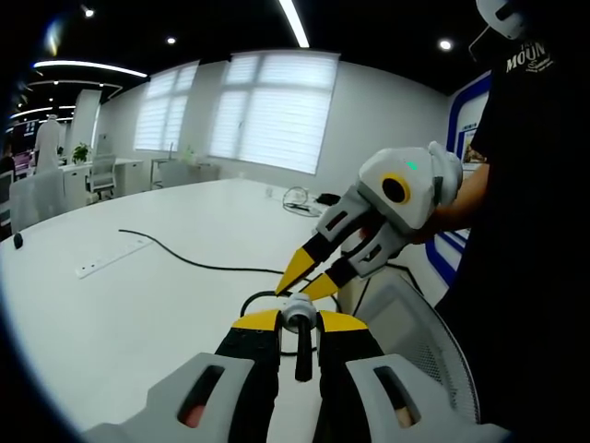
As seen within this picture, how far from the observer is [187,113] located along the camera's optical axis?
2.663m

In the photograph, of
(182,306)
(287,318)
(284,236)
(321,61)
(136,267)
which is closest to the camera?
(287,318)

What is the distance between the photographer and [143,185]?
277.8 centimetres

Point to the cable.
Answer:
(204,266)

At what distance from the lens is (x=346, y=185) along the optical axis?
2.379 m

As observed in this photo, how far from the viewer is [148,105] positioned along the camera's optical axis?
9.234 feet

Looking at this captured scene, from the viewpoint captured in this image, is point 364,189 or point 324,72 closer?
point 364,189

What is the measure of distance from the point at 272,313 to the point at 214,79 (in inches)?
144.13

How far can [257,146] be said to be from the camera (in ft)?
8.364

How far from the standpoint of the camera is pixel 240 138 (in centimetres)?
257.7

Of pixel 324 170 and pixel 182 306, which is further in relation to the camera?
pixel 324 170

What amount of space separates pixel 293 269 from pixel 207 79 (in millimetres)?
3724

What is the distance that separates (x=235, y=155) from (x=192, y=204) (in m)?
1.969

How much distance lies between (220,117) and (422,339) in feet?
10.746

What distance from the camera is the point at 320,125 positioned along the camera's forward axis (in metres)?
2.306

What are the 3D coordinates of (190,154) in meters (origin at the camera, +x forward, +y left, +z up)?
(2.800, 1.816, 1.157)

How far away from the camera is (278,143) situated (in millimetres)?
2482

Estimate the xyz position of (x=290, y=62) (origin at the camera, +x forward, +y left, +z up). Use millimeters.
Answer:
(2129, 101, 2334)
